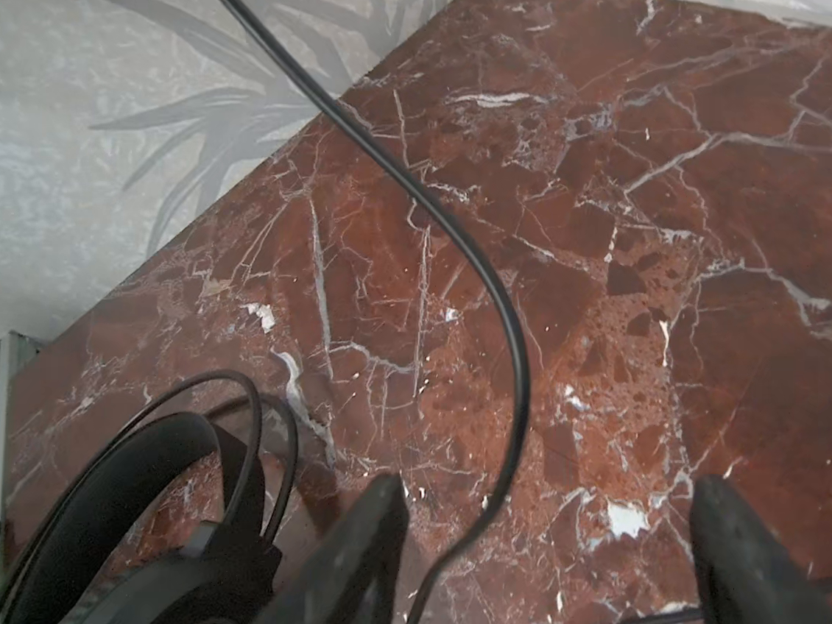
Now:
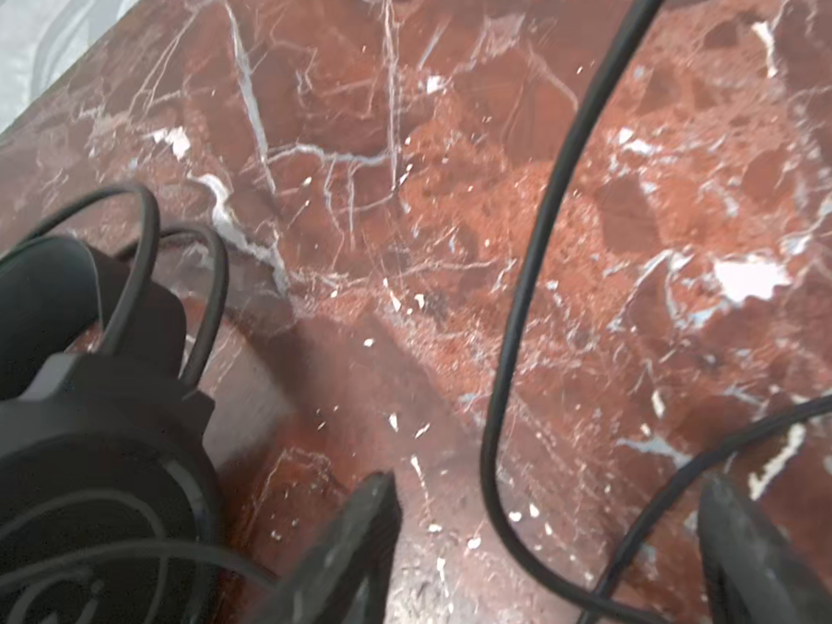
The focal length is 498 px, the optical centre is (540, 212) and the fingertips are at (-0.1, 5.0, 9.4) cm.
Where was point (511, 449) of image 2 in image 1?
[467, 618]
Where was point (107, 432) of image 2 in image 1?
[225, 579]
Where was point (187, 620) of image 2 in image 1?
out of view
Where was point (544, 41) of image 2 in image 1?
[527, 298]
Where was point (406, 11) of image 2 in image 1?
[438, 245]
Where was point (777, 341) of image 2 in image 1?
[635, 570]
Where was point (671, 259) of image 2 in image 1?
[582, 495]
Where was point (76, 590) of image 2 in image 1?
out of view
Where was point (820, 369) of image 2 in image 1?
[656, 595]
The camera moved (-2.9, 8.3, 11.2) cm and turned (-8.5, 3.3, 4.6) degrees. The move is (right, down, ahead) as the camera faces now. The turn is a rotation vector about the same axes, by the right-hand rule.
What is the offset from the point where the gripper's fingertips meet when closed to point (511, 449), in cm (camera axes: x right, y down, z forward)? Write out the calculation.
In image 1: (467, 618)
Lens distortion: small, but non-square pixels can throw off triangulation
Depth: about 16.0 cm
Right of the camera: about -0.9 cm
Down from the camera: about 7.1 cm
Offset = (right, down, depth) - fingertips = (-0.9, 7.1, 16.0) - (-0.1, 5.0, 9.4) = (-0.8, 2.1, 6.6) cm
Between the fingers? no
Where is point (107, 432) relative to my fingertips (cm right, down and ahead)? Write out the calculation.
In image 1: (225, 579)
Lens distortion: small
Corrected for the turn = (225, 579) rotated by (8.5, -3.3, -4.6) degrees = (242, 509)
Disparity in x = 242 - 107 = 135 px
Pixels from centre = 242 - 540 = -298 px
Depth = (focal length * move right - pixels from centre * move ahead) / disparity = (498 * (-2.9) - (-298) * 11.2) / 135 = (-1444.2 - (-3337.6)) / 135 = 1893.4 / 135 = 14.0 cm
Right of the camera: about -12.2 cm
Down from the camera: about 5.8 cm
Offset = (right, down, depth) - fingertips = (-12.2, 5.8, 14.0) - (-0.1, 5.0, 9.4) = (-12.1, 0.8, 4.6) cm
Between the fingers? no
